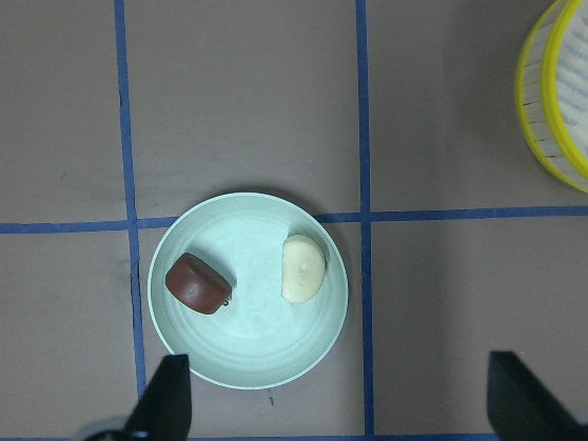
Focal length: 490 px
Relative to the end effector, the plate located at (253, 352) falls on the left.
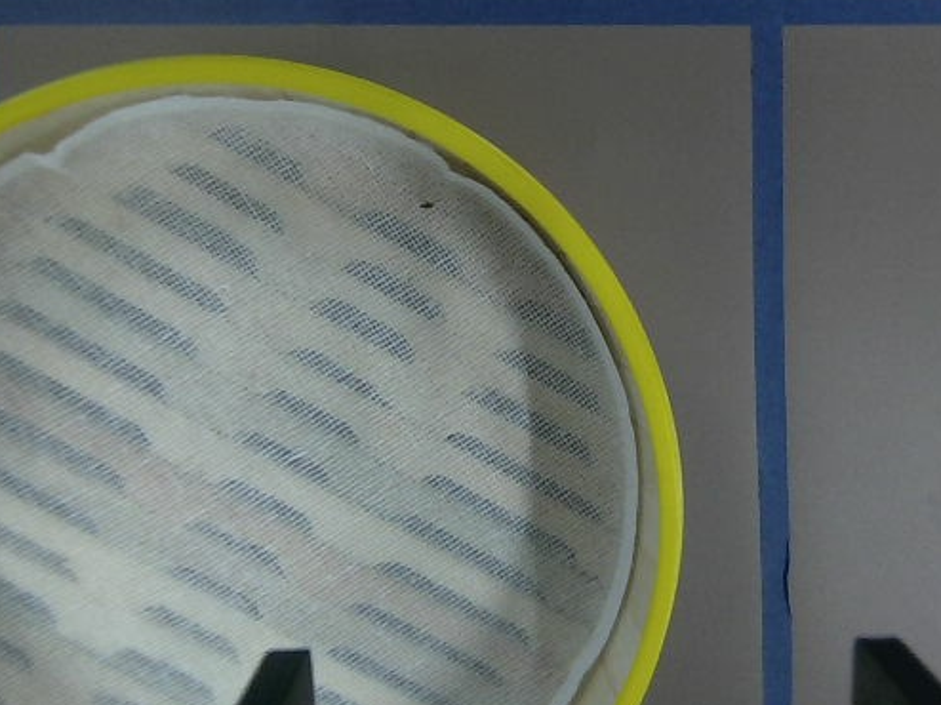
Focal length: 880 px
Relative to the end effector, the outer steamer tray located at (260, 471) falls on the left.
